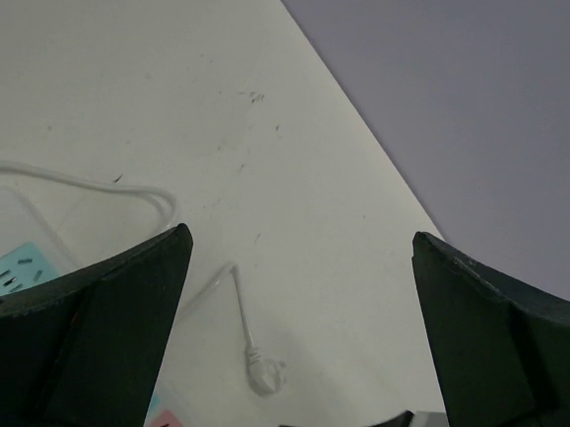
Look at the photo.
- What distance lies between the white plug at pixel x=268, y=376 and the tips of the gripper?
Options: 27.8 inches | 59.1 inches | 13.1 inches | 6.2 inches
- 13.1 inches
